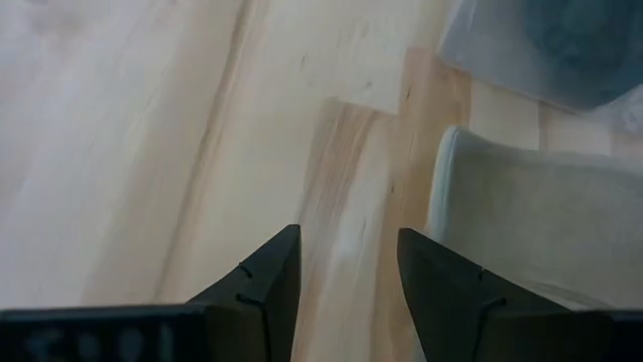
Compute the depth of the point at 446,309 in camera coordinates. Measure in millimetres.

72mm.

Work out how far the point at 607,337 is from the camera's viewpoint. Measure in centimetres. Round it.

4cm.

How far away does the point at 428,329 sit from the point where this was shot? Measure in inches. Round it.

It's 3in away.

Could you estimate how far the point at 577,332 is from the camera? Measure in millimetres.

Its depth is about 41mm.

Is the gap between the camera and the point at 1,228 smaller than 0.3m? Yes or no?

yes

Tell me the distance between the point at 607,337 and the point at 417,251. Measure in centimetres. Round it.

Just about 5cm.

